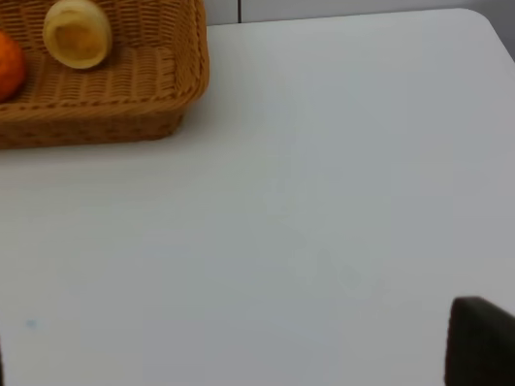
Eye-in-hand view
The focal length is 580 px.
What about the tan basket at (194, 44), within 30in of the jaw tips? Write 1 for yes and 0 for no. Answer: 1
